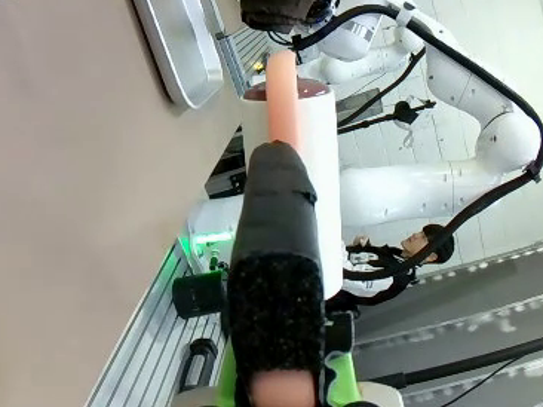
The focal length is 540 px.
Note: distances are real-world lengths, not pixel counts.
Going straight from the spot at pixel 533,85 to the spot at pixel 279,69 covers 408 centimeters.
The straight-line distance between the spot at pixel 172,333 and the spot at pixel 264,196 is 84 centimeters.
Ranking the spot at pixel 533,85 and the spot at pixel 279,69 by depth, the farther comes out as the spot at pixel 533,85.
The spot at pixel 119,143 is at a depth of 59 centimeters.
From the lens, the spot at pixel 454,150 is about 383 centimeters away.
